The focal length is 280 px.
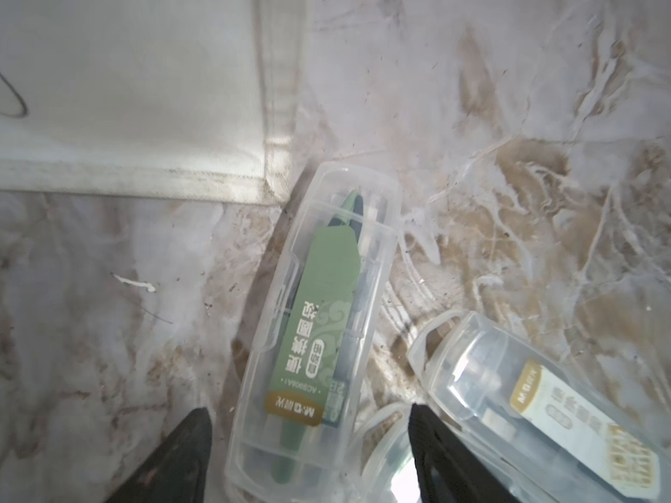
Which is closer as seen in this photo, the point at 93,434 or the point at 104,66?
the point at 104,66

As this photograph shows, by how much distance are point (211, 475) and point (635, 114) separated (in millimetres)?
296

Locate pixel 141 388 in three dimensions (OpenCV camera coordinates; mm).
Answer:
(-78, 51, 106)

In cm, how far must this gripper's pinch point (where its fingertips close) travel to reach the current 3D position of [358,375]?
2.7

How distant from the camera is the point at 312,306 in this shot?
0.364 feet

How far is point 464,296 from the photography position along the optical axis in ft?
0.47

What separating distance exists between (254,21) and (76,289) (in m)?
0.12

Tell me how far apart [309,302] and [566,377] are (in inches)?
4.50

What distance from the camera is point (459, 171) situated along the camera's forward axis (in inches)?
6.24

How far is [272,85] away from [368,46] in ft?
0.34

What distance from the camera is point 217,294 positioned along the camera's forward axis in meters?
0.12

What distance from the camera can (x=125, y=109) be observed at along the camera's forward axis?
8.7 centimetres

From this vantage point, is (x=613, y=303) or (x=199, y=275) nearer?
(x=199, y=275)

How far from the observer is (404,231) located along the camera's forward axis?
14.5 cm

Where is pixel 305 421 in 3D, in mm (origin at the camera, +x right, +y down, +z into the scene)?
(-11, 59, 102)

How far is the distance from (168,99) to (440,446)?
12.2cm

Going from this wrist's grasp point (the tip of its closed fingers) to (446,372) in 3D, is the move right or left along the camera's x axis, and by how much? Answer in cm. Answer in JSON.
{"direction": "right", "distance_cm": 5.4}

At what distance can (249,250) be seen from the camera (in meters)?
0.13

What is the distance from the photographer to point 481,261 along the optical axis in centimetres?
15.0

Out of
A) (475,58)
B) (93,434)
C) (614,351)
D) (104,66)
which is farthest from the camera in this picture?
(475,58)

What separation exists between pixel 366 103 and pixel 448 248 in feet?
0.27

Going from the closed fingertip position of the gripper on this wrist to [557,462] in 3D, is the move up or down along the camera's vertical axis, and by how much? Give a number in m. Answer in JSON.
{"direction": "down", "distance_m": 0.028}

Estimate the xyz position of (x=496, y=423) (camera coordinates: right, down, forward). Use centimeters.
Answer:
(6.7, 6.8, 12.2)

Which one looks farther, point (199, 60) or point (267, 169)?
point (267, 169)

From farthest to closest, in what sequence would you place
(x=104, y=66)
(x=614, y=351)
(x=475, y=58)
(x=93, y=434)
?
(x=475, y=58)
(x=614, y=351)
(x=93, y=434)
(x=104, y=66)

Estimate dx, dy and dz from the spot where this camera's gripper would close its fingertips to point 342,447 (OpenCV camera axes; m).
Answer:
(0.010, 0.021, 0.020)

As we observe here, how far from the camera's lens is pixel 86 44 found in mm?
65
